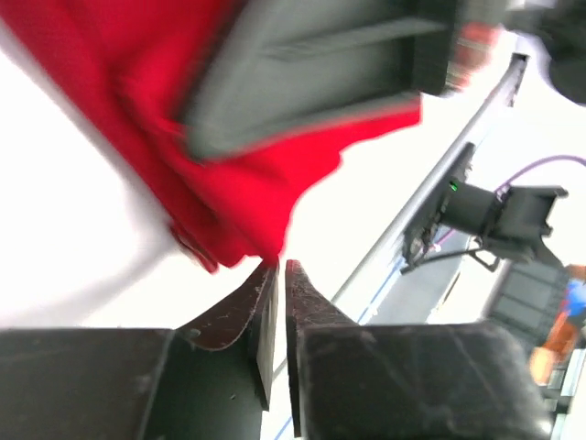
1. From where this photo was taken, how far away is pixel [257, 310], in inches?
3.6
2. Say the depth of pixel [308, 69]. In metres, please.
0.109
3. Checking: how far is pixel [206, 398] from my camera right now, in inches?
1.6
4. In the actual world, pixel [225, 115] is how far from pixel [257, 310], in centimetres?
5.6
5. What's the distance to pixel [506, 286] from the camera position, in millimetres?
2490
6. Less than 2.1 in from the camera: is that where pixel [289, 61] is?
No
